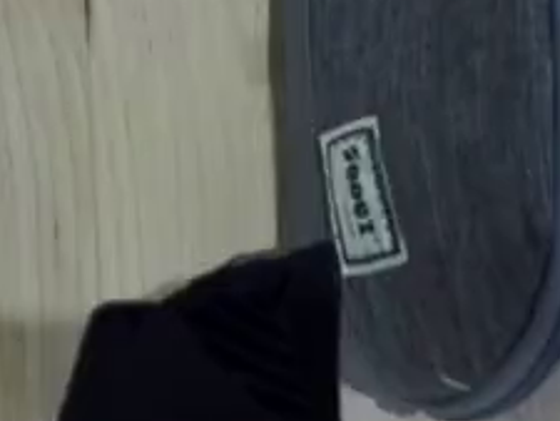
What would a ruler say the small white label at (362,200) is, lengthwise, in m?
I make the small white label at (362,200) about 0.04 meters.

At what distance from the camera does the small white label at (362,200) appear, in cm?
22 centimeters from the camera.

